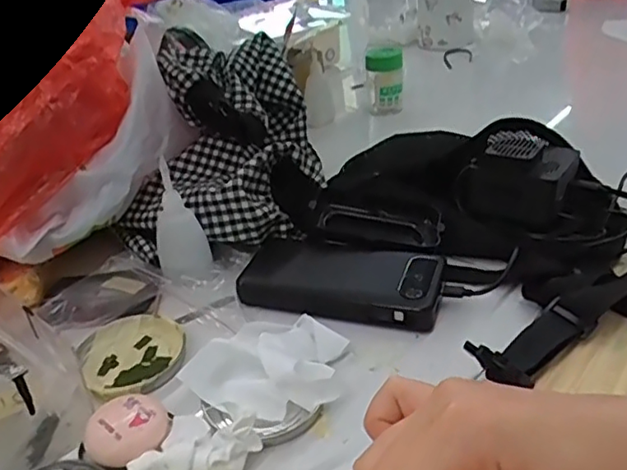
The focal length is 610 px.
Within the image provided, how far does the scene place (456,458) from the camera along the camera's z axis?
0.182m

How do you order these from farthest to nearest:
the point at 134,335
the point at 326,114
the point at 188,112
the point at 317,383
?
1. the point at 326,114
2. the point at 188,112
3. the point at 134,335
4. the point at 317,383

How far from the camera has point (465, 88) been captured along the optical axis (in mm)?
1106

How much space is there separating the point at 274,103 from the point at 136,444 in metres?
0.376

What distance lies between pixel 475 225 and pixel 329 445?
9.72 inches

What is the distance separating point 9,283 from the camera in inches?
19.47

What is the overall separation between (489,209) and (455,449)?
383 millimetres

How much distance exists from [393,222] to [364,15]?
89.4cm

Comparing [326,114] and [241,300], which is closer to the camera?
[241,300]

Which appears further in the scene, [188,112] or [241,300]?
[188,112]

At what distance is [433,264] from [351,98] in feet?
2.352

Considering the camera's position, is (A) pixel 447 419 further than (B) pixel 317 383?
No

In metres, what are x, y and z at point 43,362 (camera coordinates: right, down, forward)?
(-0.179, 0.085, 0.402)

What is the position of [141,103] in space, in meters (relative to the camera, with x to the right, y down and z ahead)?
(-0.151, -0.115, 0.533)

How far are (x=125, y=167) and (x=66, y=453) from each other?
0.794 ft

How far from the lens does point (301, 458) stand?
1.176 feet

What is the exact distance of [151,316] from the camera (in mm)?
471

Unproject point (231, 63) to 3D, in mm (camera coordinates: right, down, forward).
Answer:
(-80, -168, 593)

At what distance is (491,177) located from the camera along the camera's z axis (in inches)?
20.84

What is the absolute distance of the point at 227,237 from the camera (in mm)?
516

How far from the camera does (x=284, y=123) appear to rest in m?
0.628

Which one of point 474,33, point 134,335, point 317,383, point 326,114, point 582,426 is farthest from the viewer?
point 474,33

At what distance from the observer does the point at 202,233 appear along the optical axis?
20.19 inches
